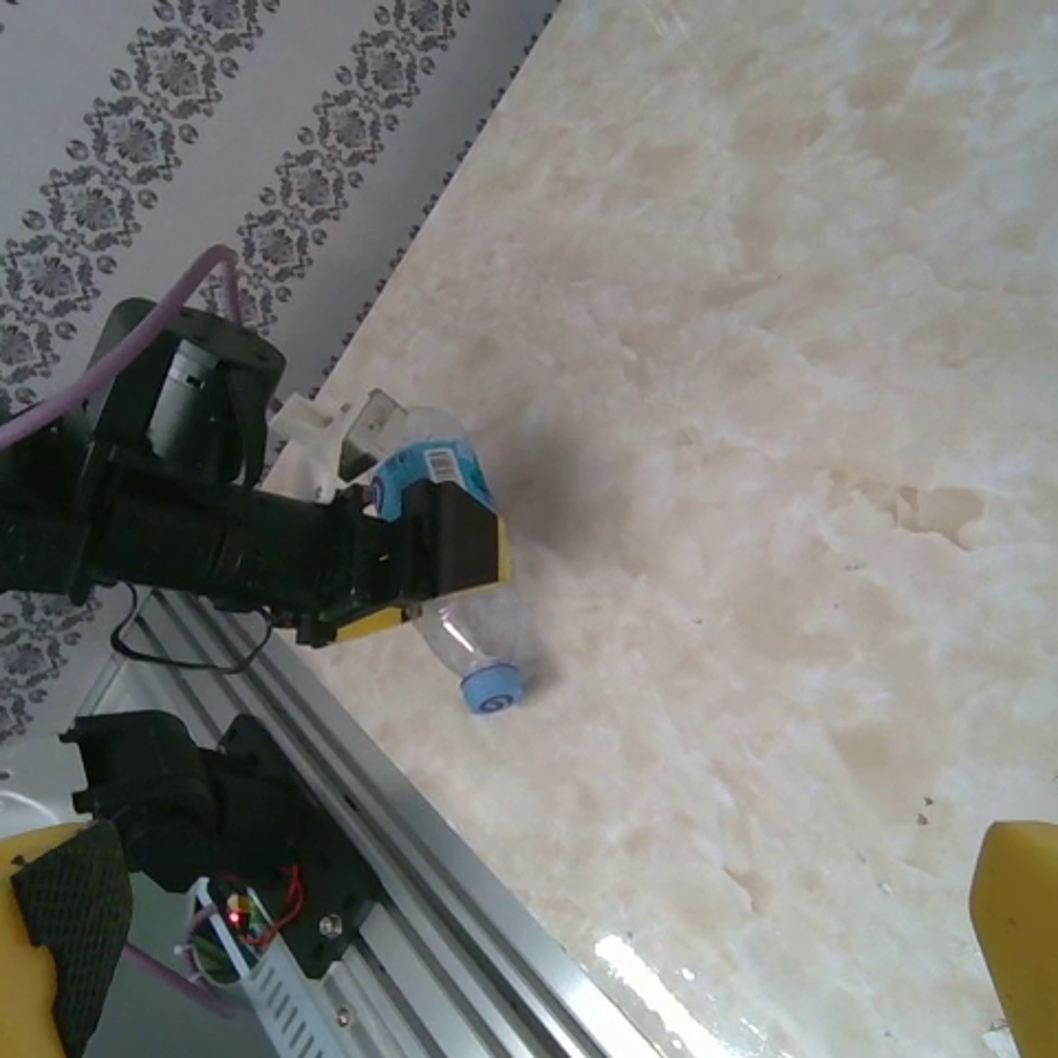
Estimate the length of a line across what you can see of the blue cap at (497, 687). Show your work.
Real size ≈ 3.1 cm
Endpoints: (466, 698), (520, 680)
Size in pixels = √((520 − 466)² + (698 − 680)²) = 57 px
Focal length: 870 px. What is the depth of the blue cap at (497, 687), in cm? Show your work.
Distance from the camera = focal length × real size / size in pixels = 870 × 3.1 / 57 = 47.3 cm
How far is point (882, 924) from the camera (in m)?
0.352
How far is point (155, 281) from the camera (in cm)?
68.7
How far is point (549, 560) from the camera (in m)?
0.526
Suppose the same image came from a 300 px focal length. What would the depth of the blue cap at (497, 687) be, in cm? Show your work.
Distance from the camera = focal length × real size / size in pixels = 300 × 3.1 / 57 = 16.3 cm
